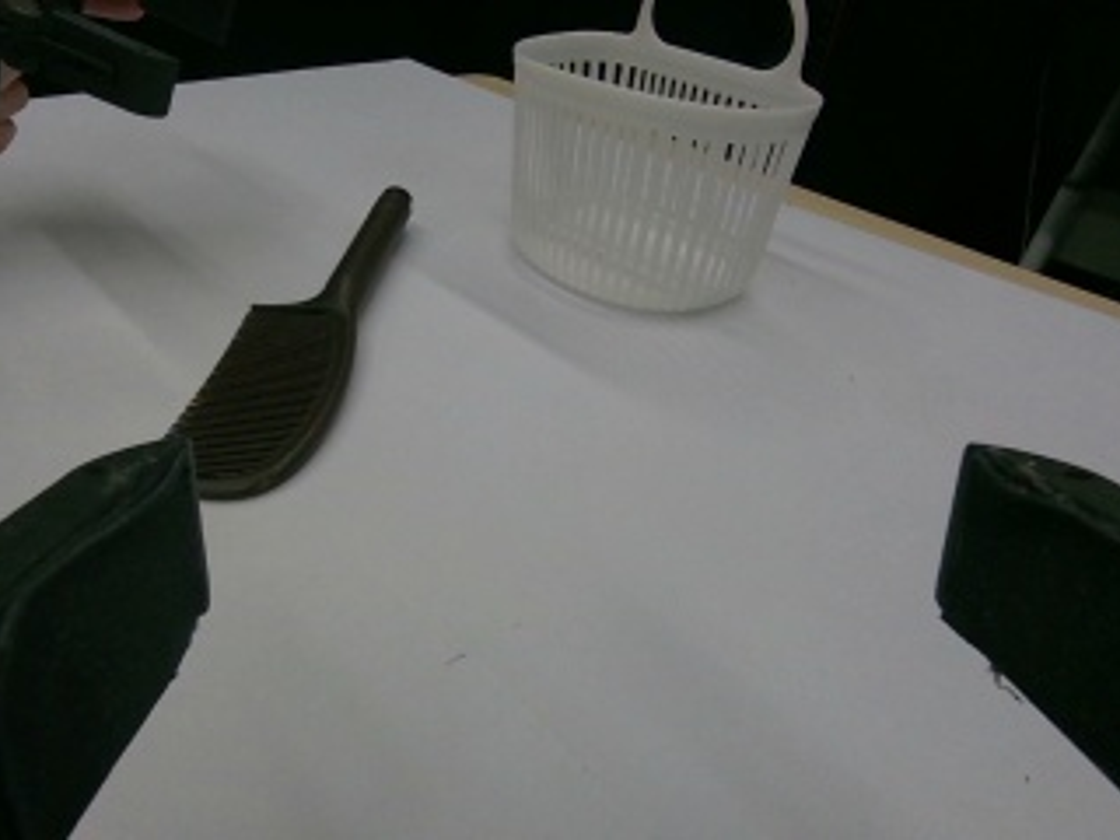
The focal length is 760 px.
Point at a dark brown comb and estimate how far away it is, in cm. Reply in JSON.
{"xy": [257, 414], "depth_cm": 25.8}
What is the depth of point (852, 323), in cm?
36.0
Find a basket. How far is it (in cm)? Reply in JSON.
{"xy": [659, 131], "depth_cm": 29.9}
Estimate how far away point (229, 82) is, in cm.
61.1
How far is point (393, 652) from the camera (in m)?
0.19
